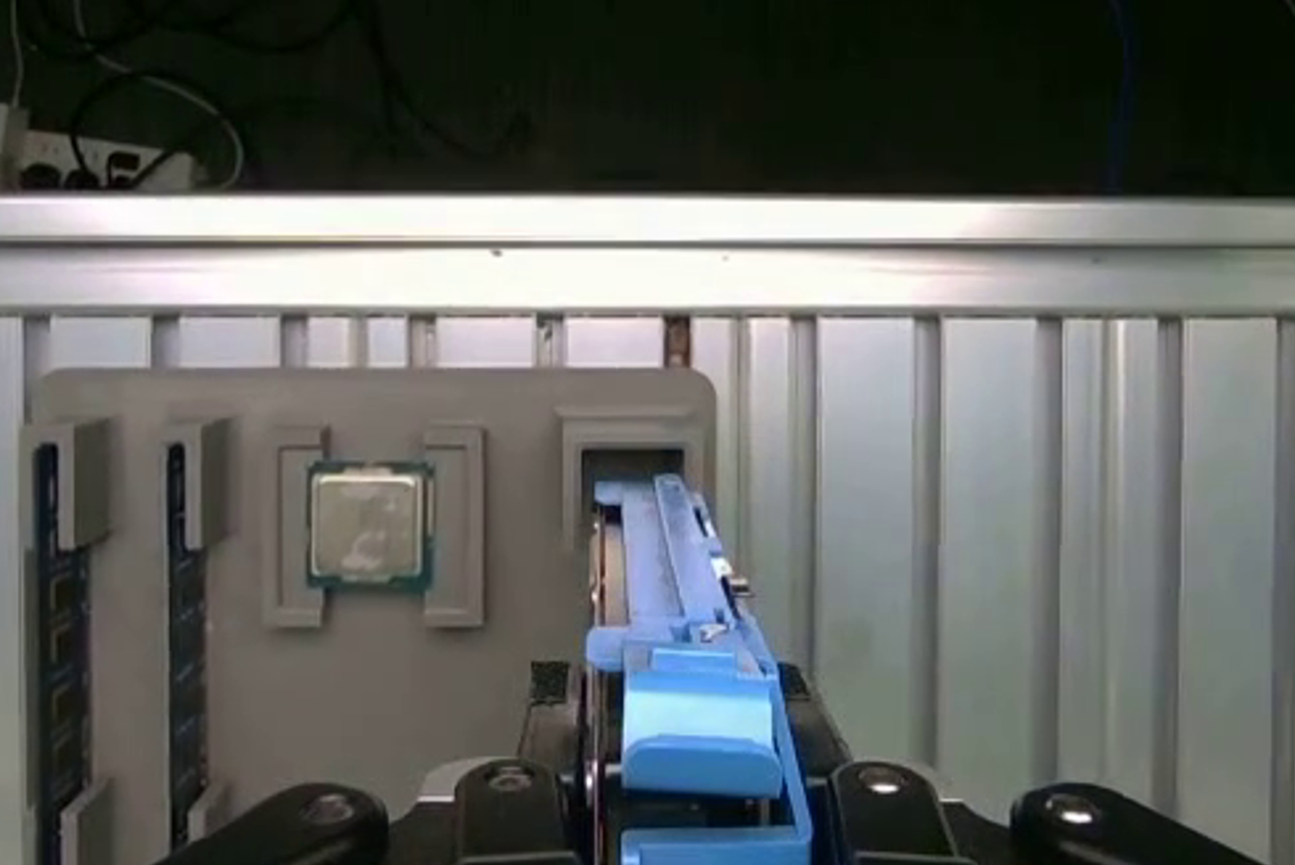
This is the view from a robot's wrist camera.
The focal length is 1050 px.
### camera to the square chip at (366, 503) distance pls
0.305 m

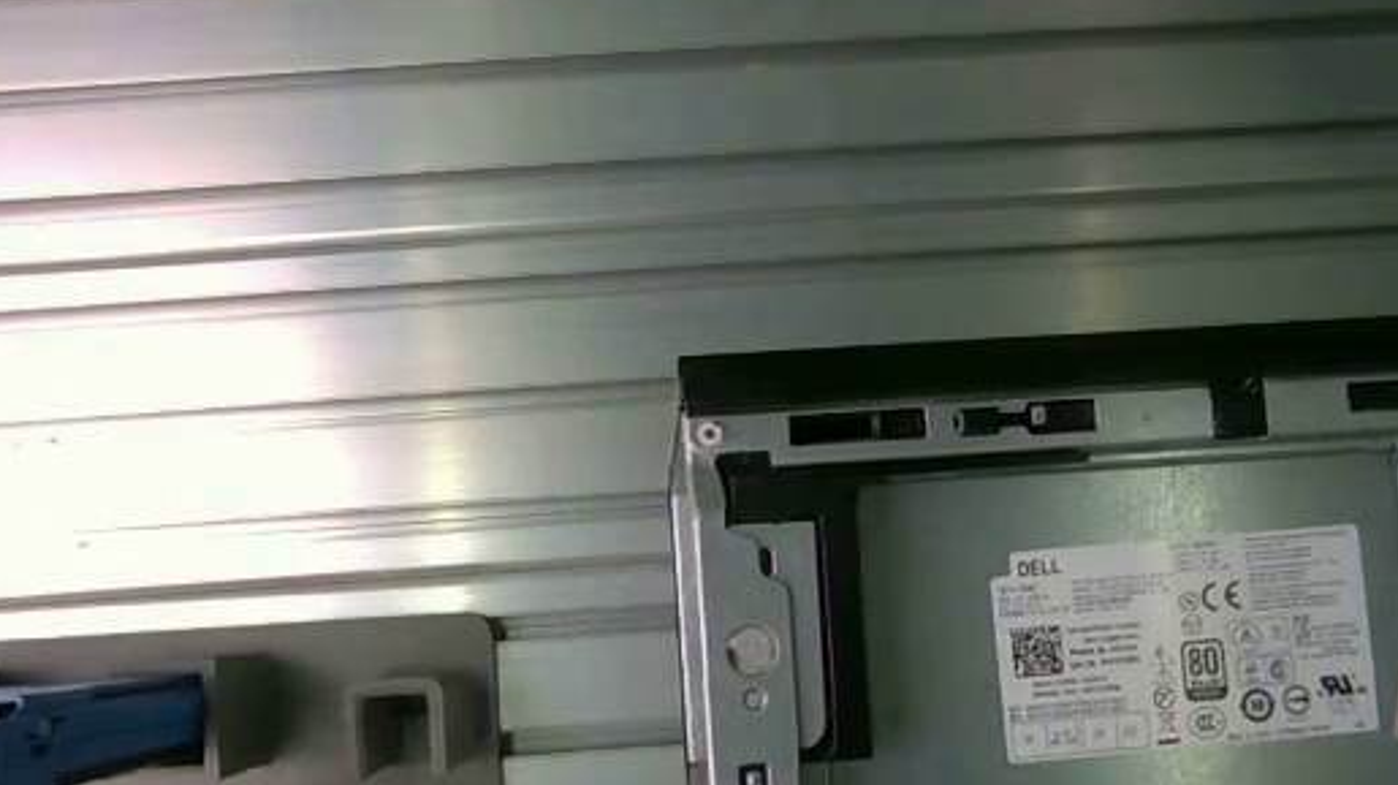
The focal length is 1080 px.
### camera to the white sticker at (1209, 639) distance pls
0.218 m

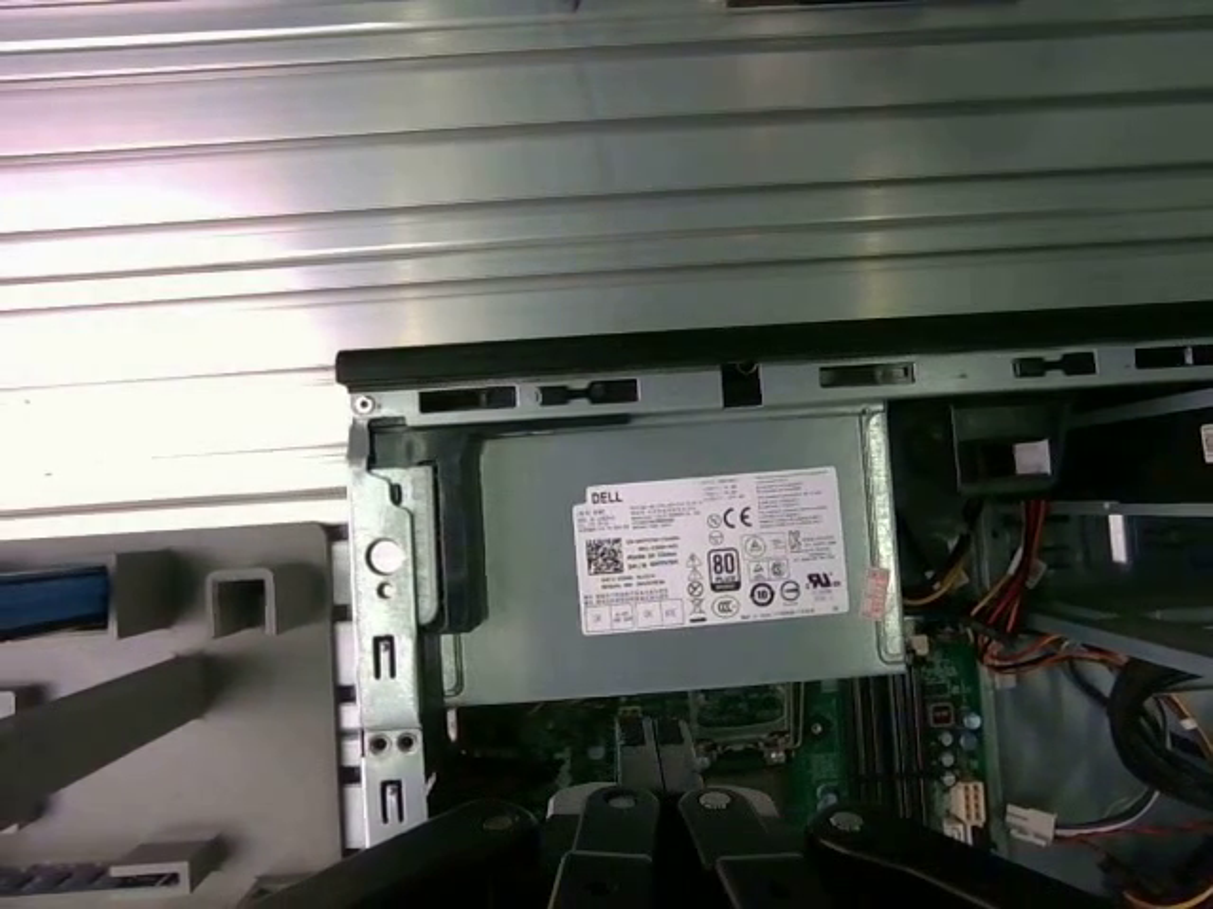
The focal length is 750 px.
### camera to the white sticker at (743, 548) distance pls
0.217 m

